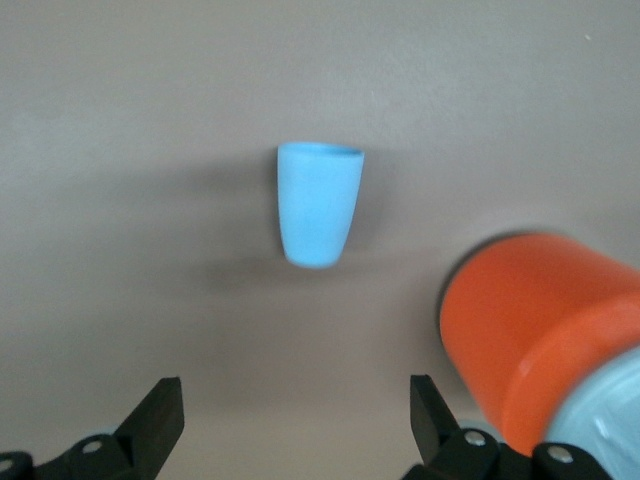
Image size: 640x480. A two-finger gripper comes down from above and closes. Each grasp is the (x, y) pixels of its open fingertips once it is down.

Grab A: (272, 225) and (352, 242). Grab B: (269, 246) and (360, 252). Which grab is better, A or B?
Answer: A

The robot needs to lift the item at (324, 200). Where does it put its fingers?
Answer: [[269, 206], [365, 212]]

